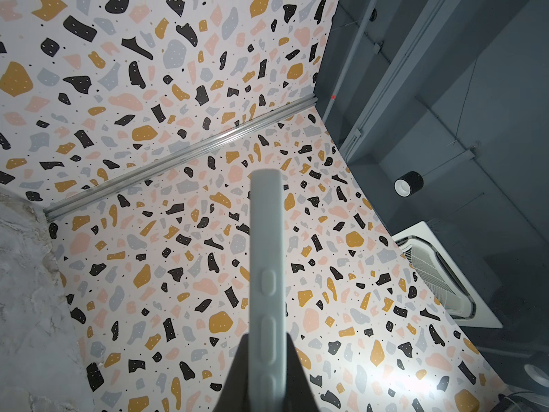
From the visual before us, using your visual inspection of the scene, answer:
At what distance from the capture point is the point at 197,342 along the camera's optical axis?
60.9 cm

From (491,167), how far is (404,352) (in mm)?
2330

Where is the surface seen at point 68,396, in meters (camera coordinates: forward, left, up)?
(0.418, 0.404, -0.348)

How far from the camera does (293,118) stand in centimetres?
88.5

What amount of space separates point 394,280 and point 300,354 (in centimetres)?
38.2

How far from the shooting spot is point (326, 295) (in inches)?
28.34

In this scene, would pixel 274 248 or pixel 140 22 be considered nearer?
pixel 274 248

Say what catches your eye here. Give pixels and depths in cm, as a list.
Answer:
- pale grey phone case (266, 249): 6.8 cm

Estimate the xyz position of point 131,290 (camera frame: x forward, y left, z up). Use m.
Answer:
(0.626, 0.405, -0.225)

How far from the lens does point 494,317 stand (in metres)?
1.981

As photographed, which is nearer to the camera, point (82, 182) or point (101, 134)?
point (101, 134)

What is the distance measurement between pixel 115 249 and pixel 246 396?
2.486 feet

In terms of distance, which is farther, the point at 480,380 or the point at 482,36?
the point at 482,36

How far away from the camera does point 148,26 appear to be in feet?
1.456

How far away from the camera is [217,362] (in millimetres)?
600

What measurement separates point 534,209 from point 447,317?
217.5cm

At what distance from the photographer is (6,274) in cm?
41.1

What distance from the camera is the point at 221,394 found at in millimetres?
60
